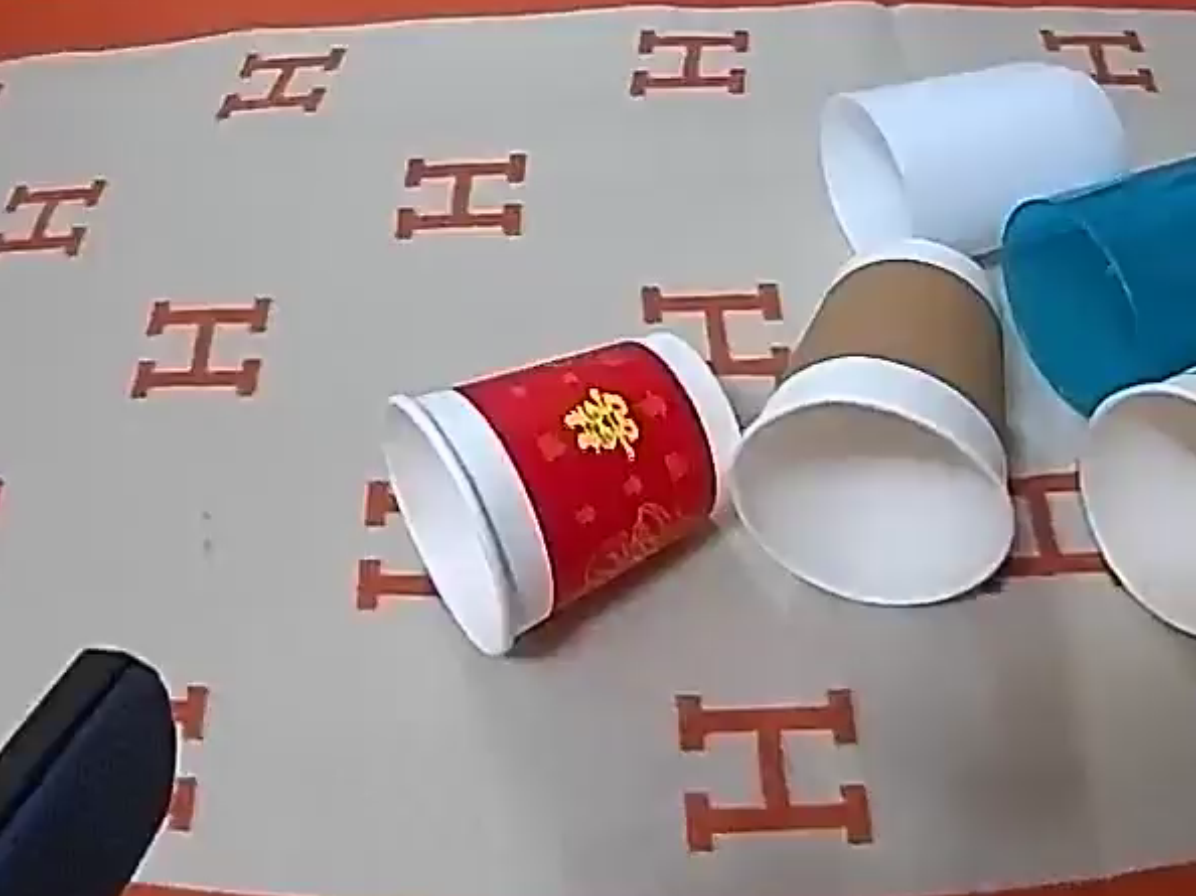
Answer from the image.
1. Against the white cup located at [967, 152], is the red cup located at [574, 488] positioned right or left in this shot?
left
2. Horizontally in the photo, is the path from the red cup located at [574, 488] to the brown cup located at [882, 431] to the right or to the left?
right
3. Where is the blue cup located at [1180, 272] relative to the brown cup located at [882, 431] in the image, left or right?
right
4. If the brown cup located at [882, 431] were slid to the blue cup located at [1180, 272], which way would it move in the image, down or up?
up
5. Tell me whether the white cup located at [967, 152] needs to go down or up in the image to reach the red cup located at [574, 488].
down
